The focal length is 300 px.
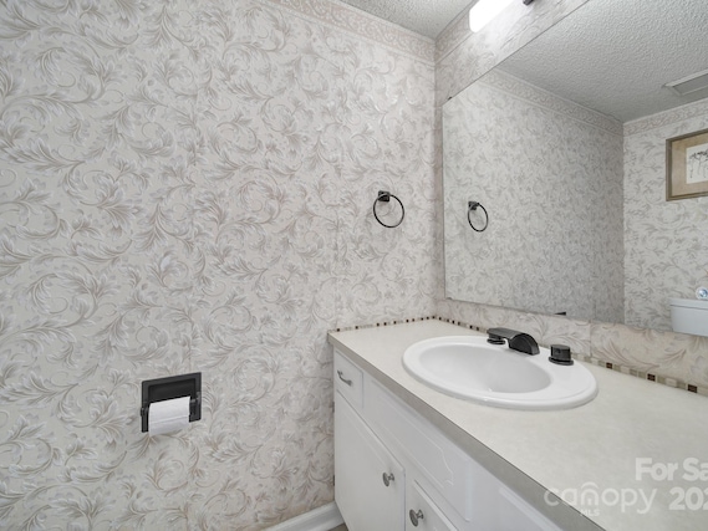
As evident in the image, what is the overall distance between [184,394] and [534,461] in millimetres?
1031

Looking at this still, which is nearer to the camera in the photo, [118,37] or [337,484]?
[118,37]

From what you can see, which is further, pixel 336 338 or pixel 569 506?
pixel 336 338

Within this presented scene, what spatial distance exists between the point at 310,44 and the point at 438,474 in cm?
147

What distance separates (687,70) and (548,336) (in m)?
0.78

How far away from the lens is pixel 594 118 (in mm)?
891

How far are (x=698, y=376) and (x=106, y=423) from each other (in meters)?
1.60

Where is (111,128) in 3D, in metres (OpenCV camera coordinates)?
(-0.73, -0.42, 0.96)

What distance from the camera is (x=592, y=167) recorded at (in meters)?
0.89

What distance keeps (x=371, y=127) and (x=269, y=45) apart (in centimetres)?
48

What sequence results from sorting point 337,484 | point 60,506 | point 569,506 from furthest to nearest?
point 337,484
point 60,506
point 569,506

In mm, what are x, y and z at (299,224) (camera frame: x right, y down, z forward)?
(-209, -159, 1191)

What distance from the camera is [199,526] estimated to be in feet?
3.47

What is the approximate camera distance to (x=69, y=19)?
92 centimetres

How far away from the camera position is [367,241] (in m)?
1.32

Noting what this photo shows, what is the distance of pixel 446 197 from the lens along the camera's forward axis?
1410 mm

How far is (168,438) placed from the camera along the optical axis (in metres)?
1.03

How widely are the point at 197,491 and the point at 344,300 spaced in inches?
32.5

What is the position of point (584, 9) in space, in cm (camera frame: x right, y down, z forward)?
(68, -76, 87)

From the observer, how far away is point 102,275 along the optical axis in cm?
95

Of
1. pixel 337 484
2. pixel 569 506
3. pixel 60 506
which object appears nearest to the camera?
pixel 569 506

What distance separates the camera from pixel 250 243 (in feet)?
3.67
